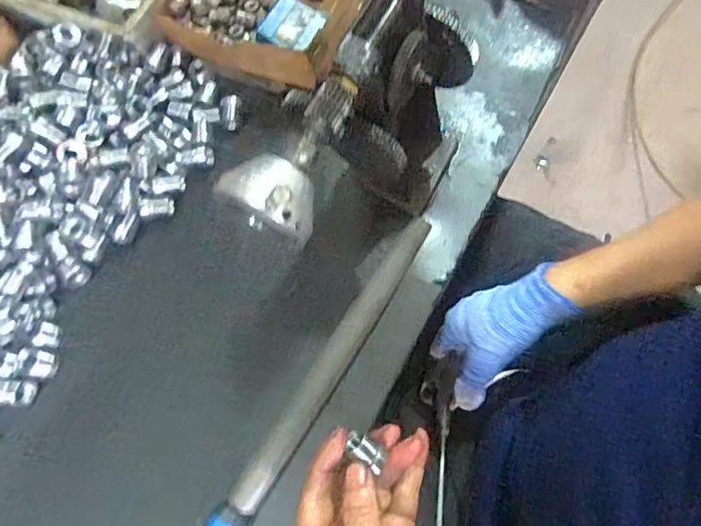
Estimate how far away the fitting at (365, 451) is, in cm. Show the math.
Opposite edges: (347, 440), (385, 465)
True size ≈ 2.7 cm
Size in pixels = √((385 − 347)² + (465 − 440)²) = 45 px
Focal length ≈ 520 px
Depth = focal length × true size / size in pixels = 520 × 2.7 / 45 = 31.2 cm
